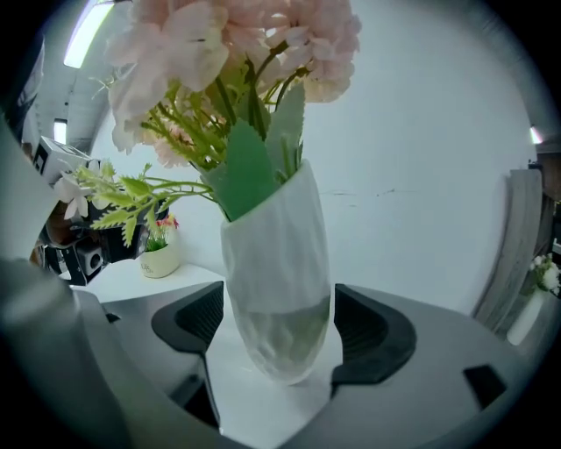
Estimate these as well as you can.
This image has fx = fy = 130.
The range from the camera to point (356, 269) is 25.1 centimetres.
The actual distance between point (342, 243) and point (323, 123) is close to 24.2 centimetres.
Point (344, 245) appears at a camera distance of 25.0 centimetres.
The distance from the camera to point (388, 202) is 21.5 centimetres.
